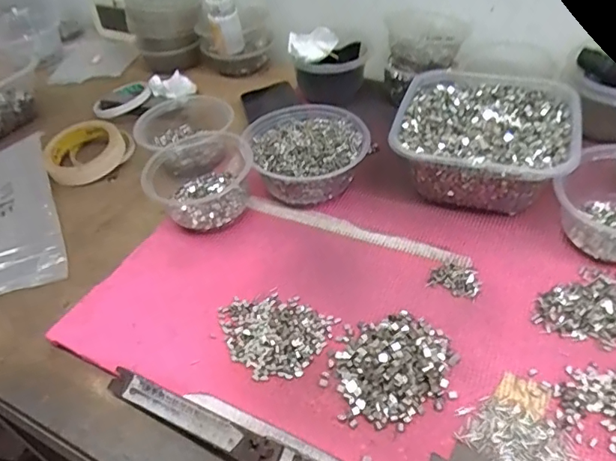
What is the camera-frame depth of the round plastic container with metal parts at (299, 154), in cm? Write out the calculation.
Edges: (242, 136), (371, 136)
Actual size across the view ≈ 14.5 cm
Apparent size = 371 - 242 = 129 px
Focal length ≈ 510 px
Distance = focal length * actual size / apparent size = 510 * 14.5 / 129 = 57.3 cm
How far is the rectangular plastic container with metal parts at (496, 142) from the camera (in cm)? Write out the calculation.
Edges: (387, 142), (581, 142)
Actual size across the view ≈ 21.1 cm
Apparent size = 581 - 387 = 194 px
Distance = focal length * actual size / apparent size = 510 * 21.1 / 194 = 55.5 cm
